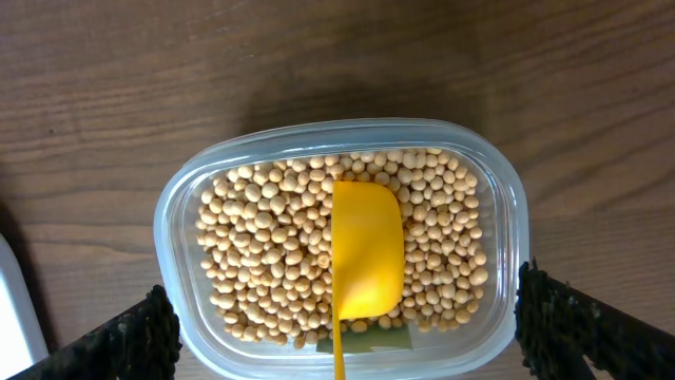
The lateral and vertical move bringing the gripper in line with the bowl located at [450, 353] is 5.5 cm right and 6.6 cm down.
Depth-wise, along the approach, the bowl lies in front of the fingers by 4.3 cm.
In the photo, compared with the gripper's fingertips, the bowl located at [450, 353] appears lower.
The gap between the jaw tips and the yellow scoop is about 5.5 cm.
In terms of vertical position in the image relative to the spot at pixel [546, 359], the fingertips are further up.
